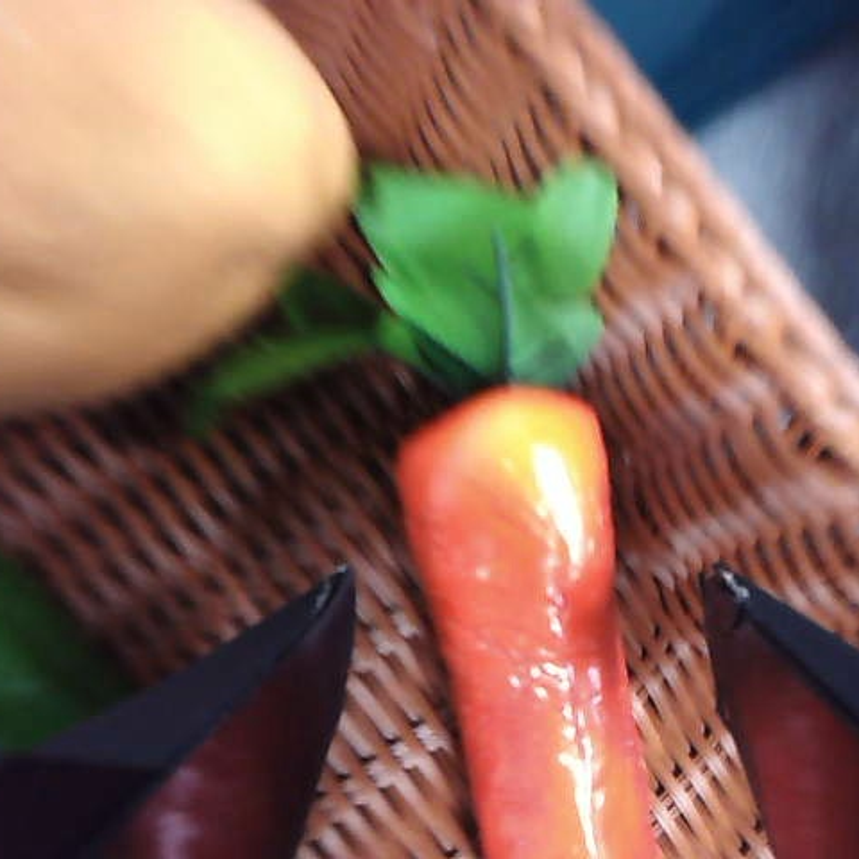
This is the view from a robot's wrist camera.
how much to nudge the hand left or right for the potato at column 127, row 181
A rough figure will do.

6 cm to the left

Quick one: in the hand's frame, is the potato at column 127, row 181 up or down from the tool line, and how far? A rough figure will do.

6 cm up

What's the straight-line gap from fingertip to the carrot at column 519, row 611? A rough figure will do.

around 1 cm

